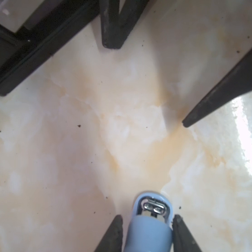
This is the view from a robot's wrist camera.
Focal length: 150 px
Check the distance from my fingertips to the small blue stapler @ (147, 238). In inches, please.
0.7 inches.
